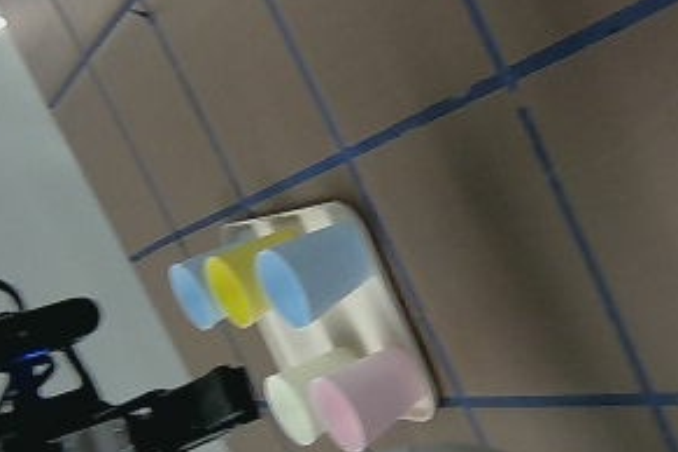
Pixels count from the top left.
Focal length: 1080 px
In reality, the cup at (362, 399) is 2.4 inches wide.
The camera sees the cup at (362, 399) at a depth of 37.3 inches.
